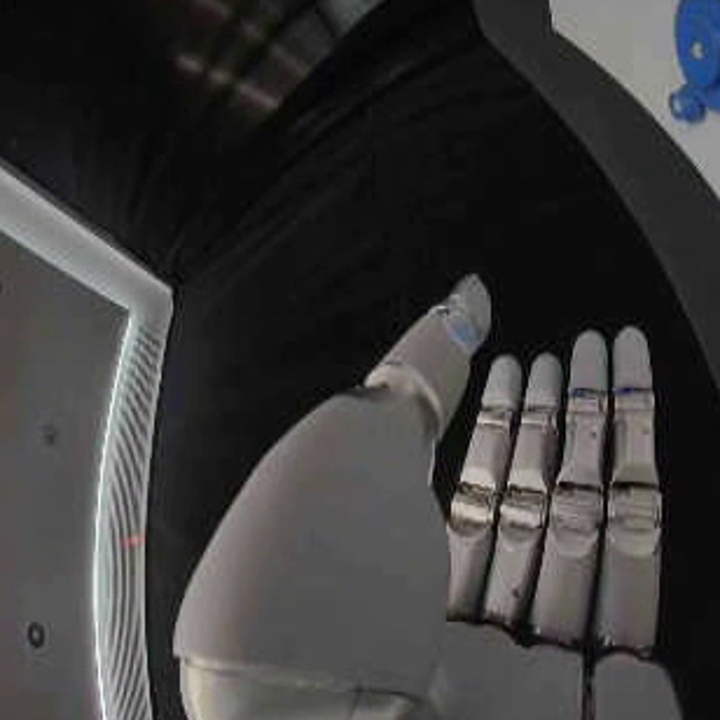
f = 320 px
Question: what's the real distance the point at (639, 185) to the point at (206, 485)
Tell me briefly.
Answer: Estimated: 1310 mm.

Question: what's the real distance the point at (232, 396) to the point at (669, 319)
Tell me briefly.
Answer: They're about 1245 mm apart.

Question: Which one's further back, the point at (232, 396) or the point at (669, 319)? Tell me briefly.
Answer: The point at (232, 396) is further.

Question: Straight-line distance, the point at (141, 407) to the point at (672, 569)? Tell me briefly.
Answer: It's about 2032 mm.

